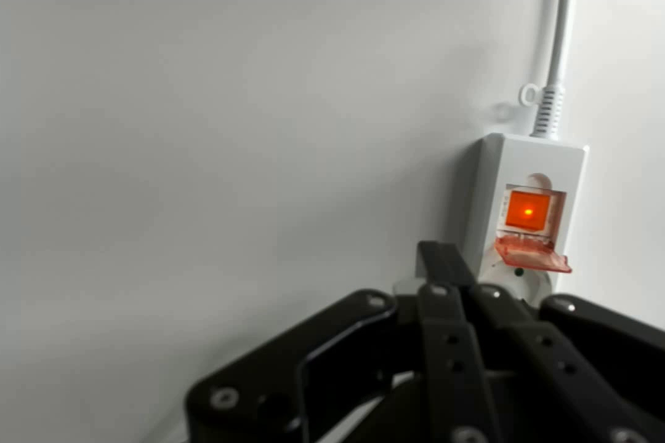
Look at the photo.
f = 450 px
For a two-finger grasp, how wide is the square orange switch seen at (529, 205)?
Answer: 2.2 centimeters
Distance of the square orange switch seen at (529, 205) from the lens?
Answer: 25.1 centimeters
